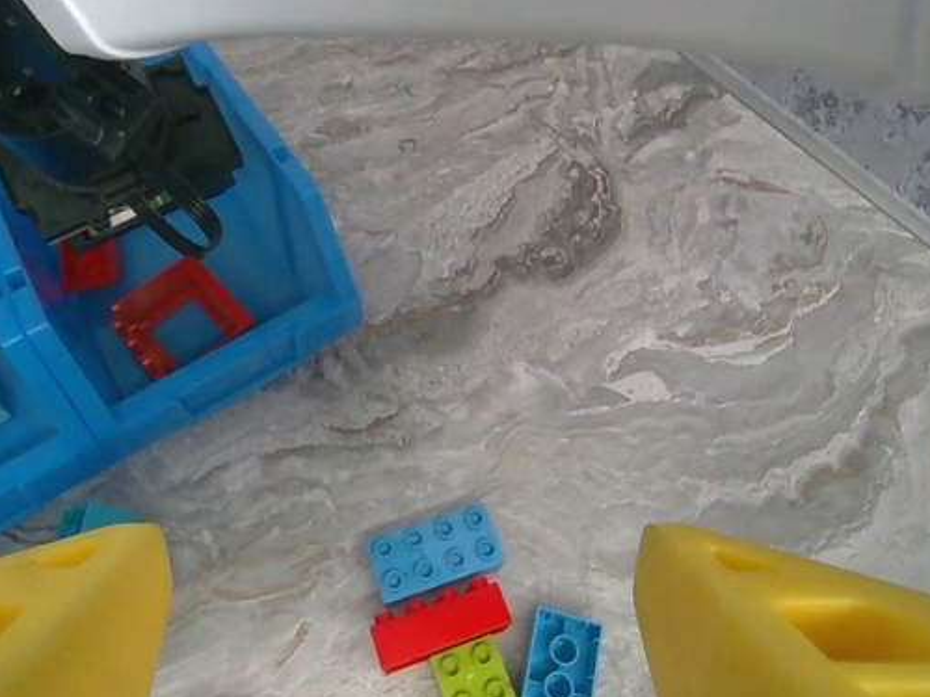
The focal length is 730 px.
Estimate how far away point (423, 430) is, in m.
0.41
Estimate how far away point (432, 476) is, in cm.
40.1
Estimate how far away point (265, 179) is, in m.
0.41
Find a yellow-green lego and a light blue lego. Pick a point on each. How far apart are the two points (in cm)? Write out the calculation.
Yellow-green lego: at (477, 688), depth ≈ 33.0 cm
Light blue lego: at (430, 554), depth ≈ 36.0 cm
Gap in the image plane ≈ 5.4 cm
Depth gap = 36.0 − 33.0 = 3.0 cm
Straight-line distance = √(gap in the image plane² + depth gap²) = √(5.4² + 3.0²) = 6.2 cm
